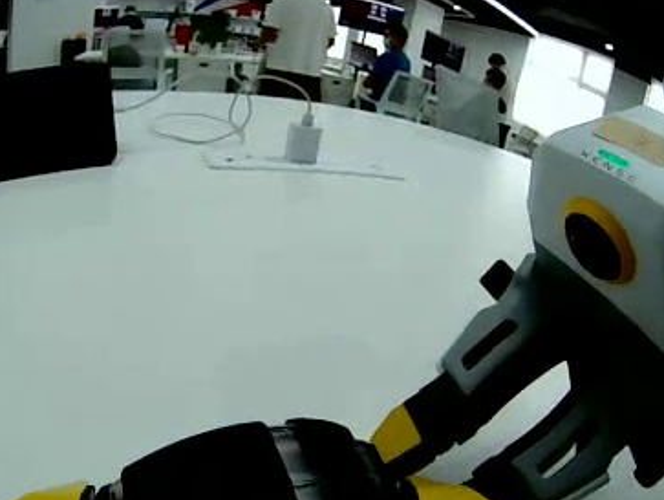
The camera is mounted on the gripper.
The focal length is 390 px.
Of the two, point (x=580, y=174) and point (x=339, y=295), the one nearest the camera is point (x=580, y=174).
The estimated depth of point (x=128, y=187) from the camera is 35.3cm.
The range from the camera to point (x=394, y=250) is 36.8cm.
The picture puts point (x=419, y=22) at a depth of 555.9cm.
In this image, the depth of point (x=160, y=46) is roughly 250.8cm.
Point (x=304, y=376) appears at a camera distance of 20.5cm.
